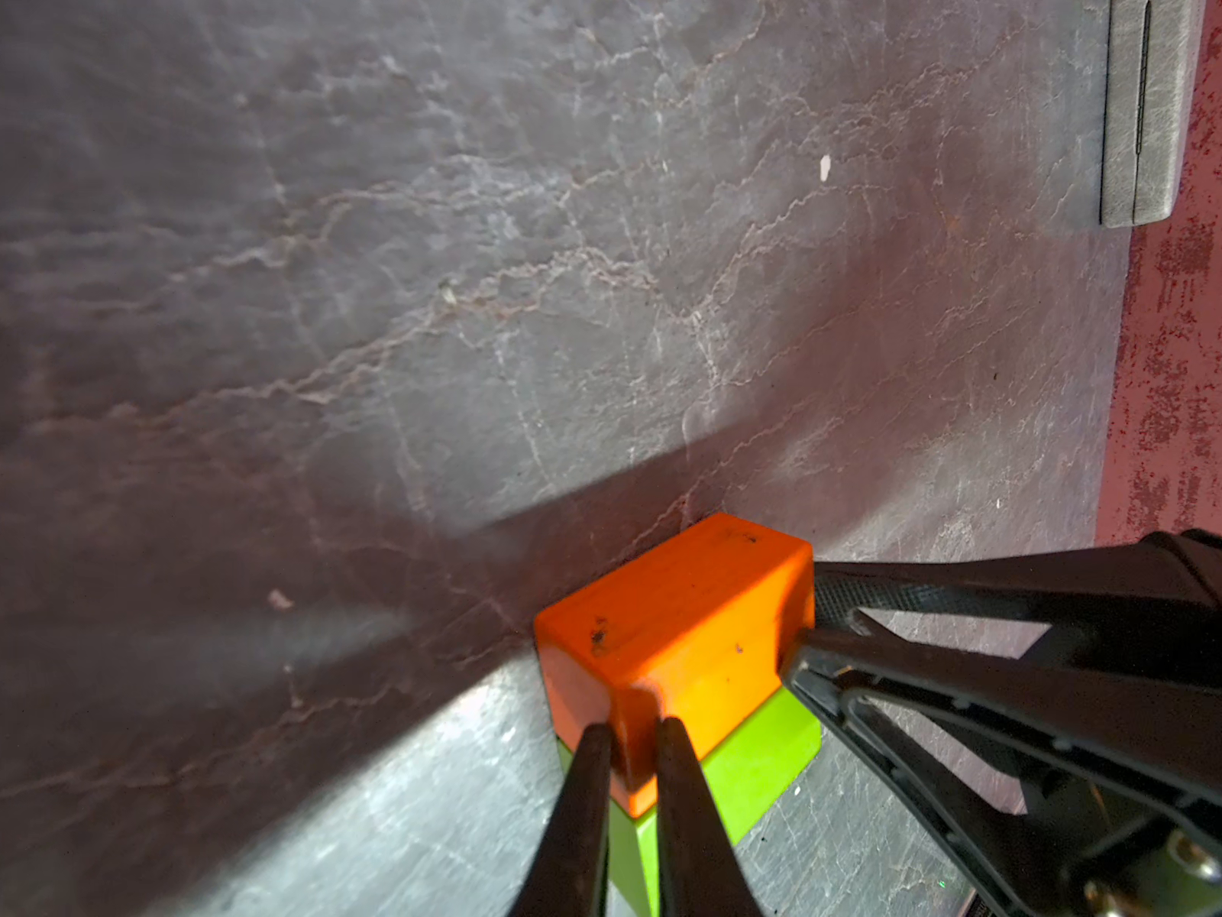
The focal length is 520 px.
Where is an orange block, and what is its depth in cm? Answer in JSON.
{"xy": [667, 641], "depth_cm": 9.6}
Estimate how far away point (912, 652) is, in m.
0.103
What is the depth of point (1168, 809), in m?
0.082
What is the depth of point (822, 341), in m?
0.166
